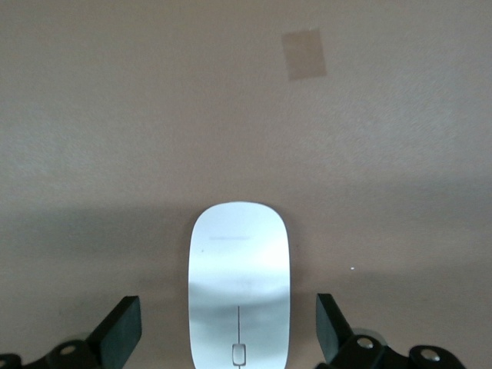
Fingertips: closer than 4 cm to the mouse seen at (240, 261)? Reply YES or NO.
YES.
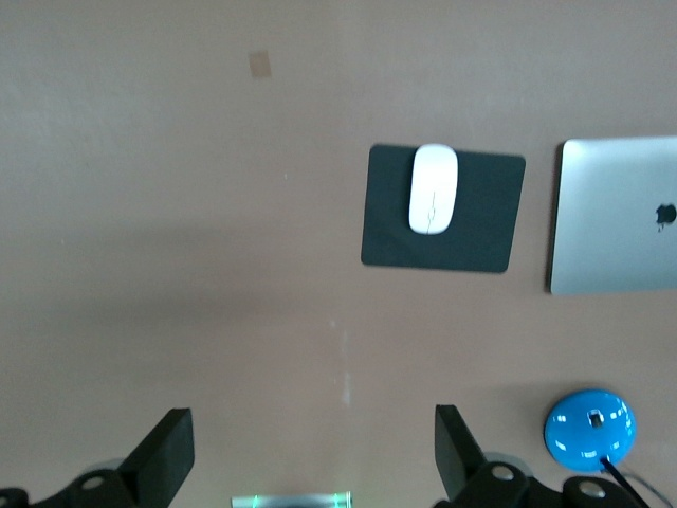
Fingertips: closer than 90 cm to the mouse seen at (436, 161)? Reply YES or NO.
YES.
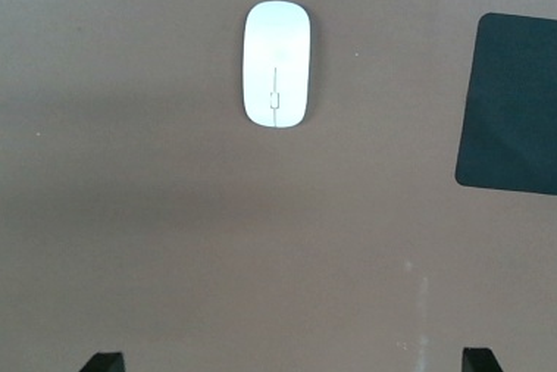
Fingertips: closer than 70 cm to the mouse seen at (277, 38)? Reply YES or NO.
YES.
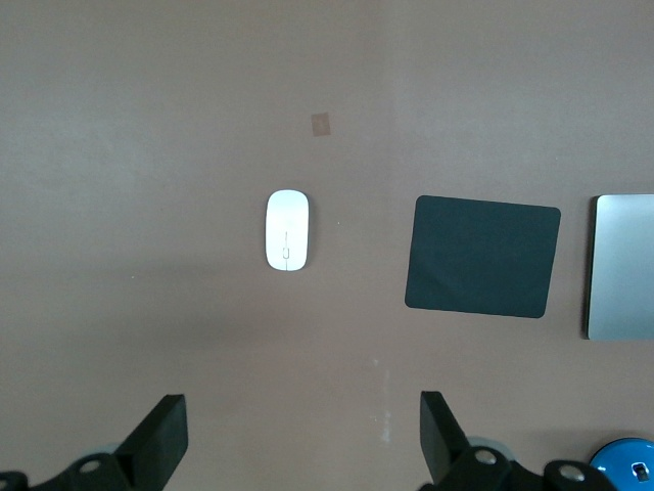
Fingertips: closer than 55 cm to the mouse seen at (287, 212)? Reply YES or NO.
YES.
